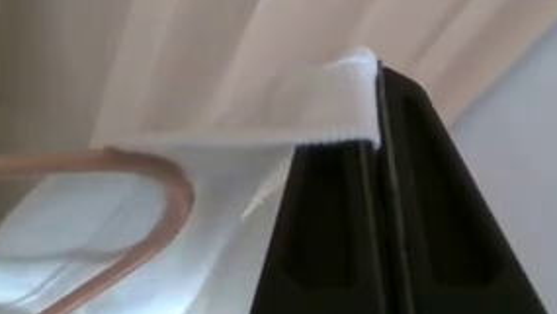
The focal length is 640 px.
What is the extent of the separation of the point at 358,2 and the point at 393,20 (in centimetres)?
10.4

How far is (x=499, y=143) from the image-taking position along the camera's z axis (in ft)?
4.182

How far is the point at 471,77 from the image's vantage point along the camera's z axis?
3.975 feet

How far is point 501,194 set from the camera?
1.289 metres

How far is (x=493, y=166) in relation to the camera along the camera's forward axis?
4.269ft

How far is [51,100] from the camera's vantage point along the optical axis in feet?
2.693

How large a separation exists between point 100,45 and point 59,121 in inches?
7.18

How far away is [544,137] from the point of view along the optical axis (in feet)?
3.856

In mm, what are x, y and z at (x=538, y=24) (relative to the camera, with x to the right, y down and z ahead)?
(459, -233, 1072)

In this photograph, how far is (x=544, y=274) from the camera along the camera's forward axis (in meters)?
1.225

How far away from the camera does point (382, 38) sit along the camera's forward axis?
94.4cm

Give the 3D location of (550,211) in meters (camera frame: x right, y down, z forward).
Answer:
(0.525, 0.105, 1.196)

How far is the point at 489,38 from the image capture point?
110.7 centimetres

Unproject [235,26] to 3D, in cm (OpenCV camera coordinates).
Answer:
(-4.9, -15.9, 76.6)
